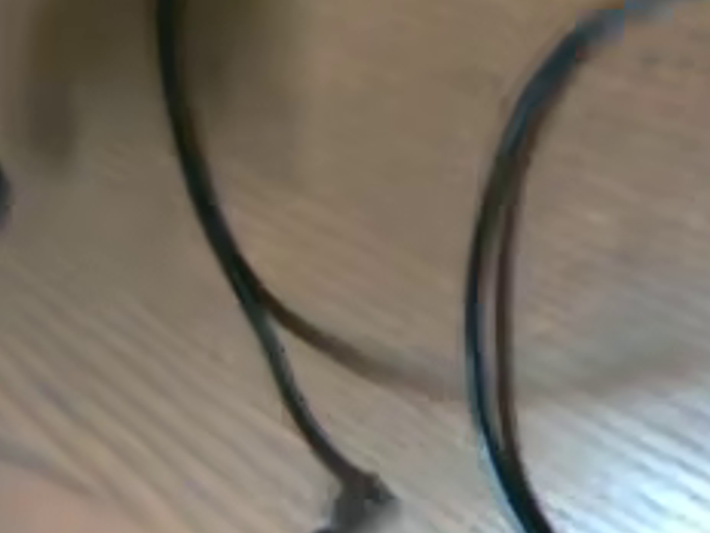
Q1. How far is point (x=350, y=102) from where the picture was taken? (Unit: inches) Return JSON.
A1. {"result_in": 10.0}

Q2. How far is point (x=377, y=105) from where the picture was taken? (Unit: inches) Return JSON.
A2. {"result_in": 9.8}

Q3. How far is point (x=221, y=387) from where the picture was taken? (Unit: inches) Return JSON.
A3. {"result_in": 10.8}

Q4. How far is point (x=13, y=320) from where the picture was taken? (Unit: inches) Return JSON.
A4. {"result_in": 13.2}

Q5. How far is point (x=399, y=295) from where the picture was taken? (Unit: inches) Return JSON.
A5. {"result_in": 9.4}

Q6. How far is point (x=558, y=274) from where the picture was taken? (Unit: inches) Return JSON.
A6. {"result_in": 8.4}

